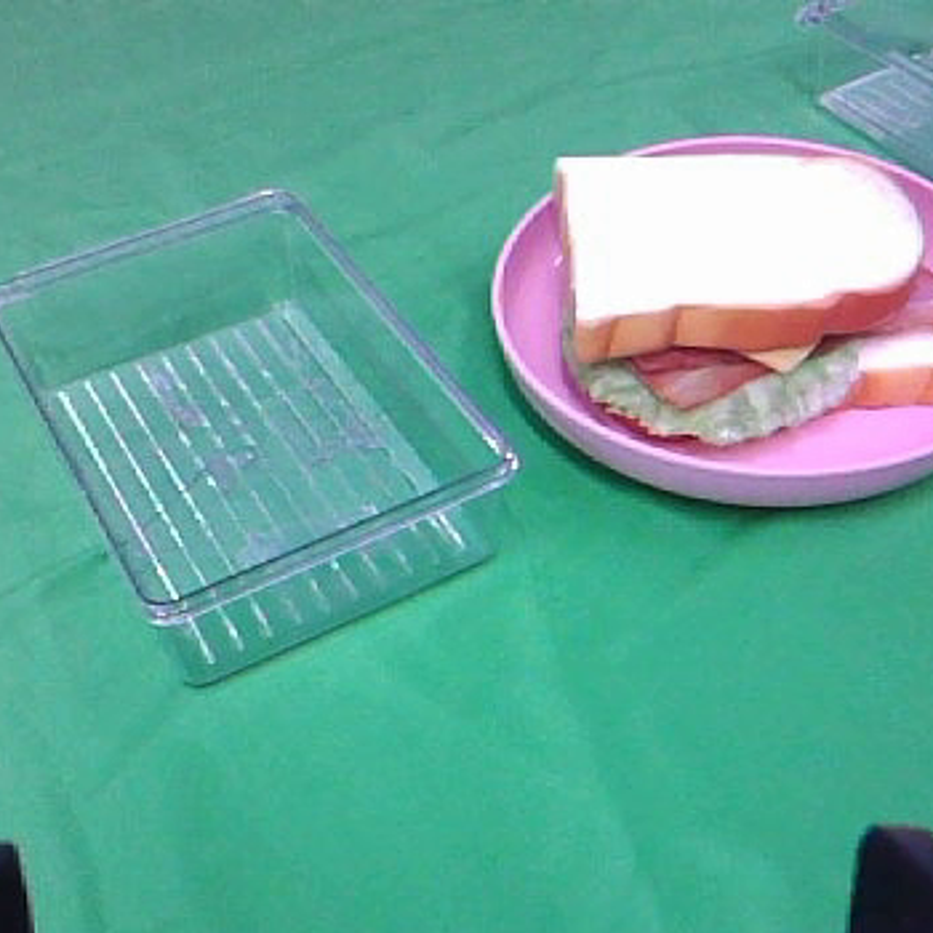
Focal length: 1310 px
1. Tell me how far it is between the round pink plate located at (846, 454) and the bread slice located at (734, 251). No need to be exact. Reply in plain English.
The segment joining the round pink plate located at (846, 454) and the bread slice located at (734, 251) has a length of 87 millimetres.
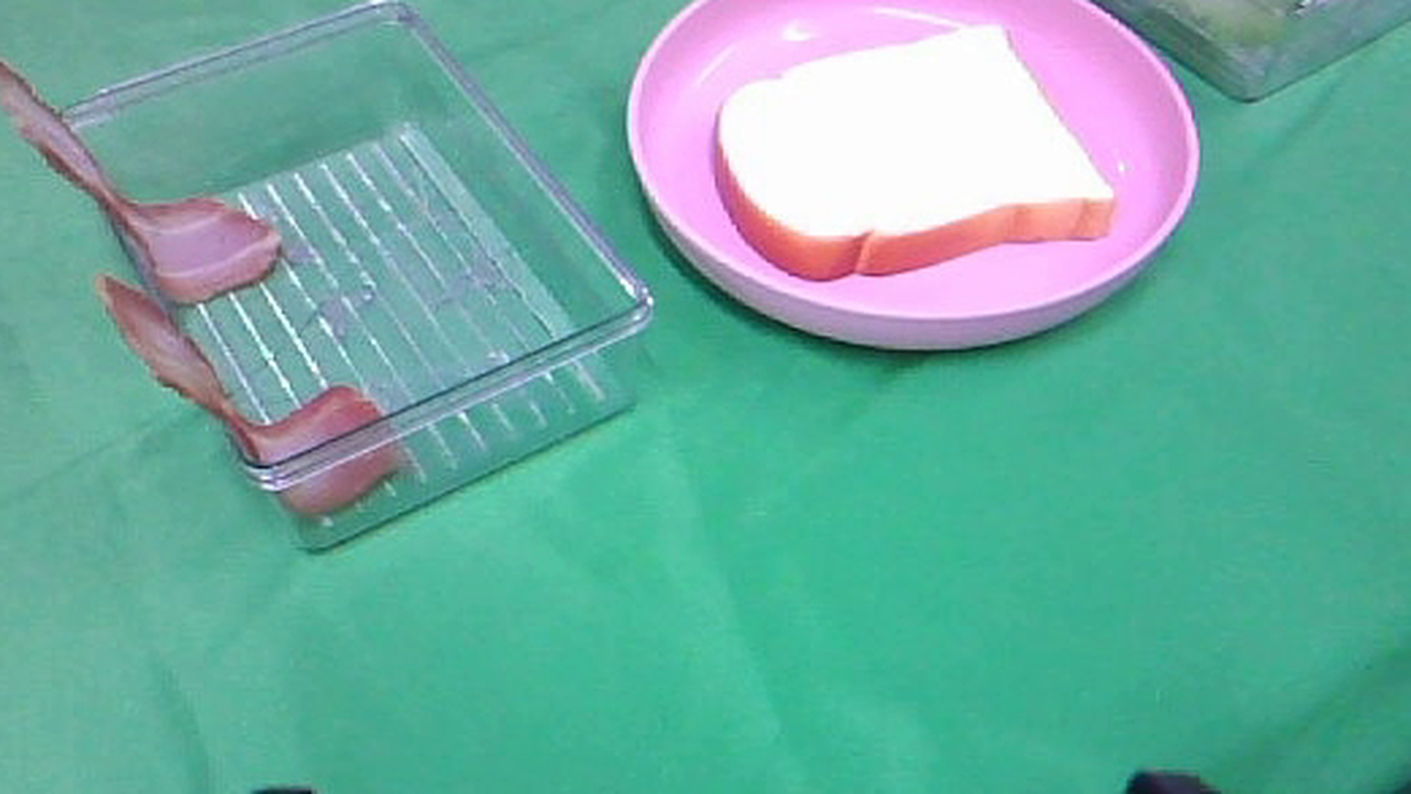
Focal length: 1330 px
2. Tell me how far it is between the bread slice located at (881, 161) and the round pink plate located at (781, 14). No need to be exact. Reply in plain English.
The segment joining the bread slice located at (881, 161) and the round pink plate located at (781, 14) has a length of 104 millimetres.
